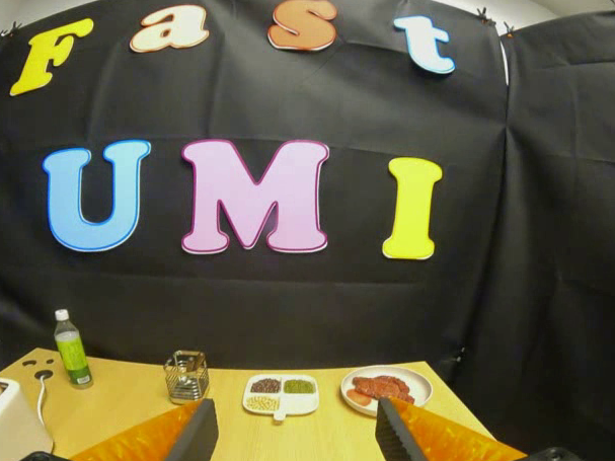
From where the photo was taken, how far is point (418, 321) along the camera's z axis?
0.911 meters

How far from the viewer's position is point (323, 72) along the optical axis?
82.6 cm

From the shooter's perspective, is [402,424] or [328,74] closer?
[402,424]

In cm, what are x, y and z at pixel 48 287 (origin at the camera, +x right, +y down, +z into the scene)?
(-76.2, 16.2, 74.5)

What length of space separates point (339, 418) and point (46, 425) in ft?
2.038

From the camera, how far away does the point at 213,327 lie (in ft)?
2.690

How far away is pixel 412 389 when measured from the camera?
25.62 inches

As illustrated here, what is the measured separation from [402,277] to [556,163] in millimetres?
636

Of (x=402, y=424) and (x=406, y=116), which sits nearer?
(x=402, y=424)

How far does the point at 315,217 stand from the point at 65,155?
2.435 feet

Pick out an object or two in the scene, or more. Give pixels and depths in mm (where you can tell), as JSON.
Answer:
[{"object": "white divided dish", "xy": [280, 394], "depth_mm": 627}, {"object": "small wire holder", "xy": [187, 375]}, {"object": "round plate", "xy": [416, 380], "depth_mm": 680}, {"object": "bottle", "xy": [74, 349], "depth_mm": 571}]

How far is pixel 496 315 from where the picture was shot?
0.890 metres

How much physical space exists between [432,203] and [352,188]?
23.9cm

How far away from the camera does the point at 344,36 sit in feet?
2.723

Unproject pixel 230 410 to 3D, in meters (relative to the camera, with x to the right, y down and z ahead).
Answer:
(-0.162, 0.424, 0.580)

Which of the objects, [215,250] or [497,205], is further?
[497,205]

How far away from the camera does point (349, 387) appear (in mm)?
659

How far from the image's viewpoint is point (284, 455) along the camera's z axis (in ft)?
1.433
